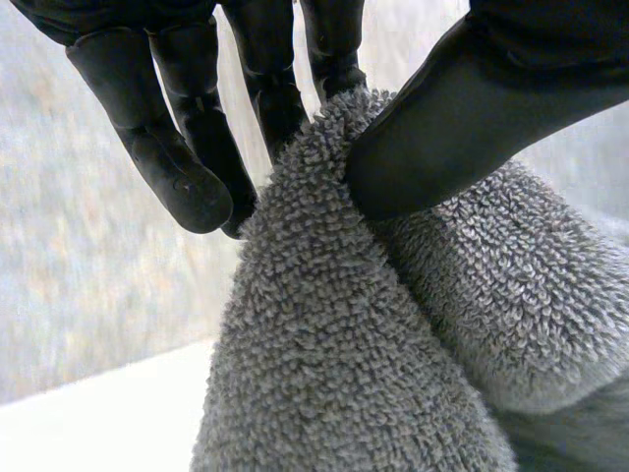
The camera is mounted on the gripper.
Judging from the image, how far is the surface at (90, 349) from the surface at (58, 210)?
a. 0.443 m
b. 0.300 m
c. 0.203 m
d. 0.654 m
c. 0.203 m
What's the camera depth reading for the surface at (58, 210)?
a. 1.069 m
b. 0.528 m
b. 0.528 m
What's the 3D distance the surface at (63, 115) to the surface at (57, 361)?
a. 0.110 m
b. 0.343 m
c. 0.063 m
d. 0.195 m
b. 0.343 m
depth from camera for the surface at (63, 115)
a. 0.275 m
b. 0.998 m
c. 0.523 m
c. 0.523 m
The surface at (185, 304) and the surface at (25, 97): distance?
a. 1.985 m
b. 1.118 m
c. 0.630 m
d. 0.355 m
d. 0.355 m
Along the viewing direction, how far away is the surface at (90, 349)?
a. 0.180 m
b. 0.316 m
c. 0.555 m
c. 0.555 m
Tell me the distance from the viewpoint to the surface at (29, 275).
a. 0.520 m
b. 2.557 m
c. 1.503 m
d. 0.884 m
a. 0.520 m
